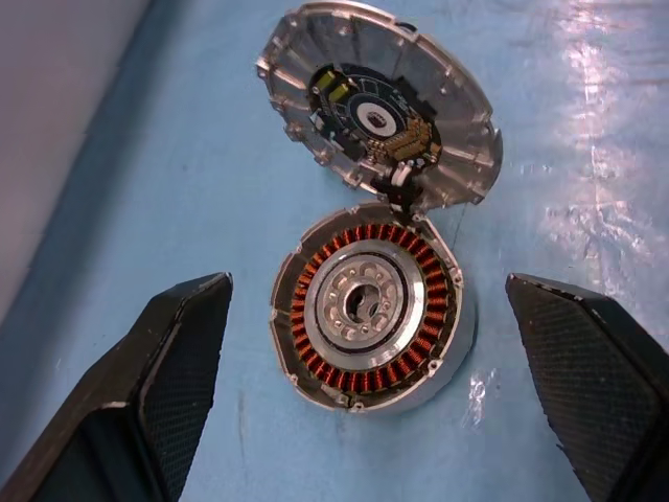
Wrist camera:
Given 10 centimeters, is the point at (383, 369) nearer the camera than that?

nope

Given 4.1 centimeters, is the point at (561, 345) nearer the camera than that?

nope

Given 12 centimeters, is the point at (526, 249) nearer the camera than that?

nope

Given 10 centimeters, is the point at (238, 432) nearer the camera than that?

nope

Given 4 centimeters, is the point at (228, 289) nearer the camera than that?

nope

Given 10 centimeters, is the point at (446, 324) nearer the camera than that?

nope

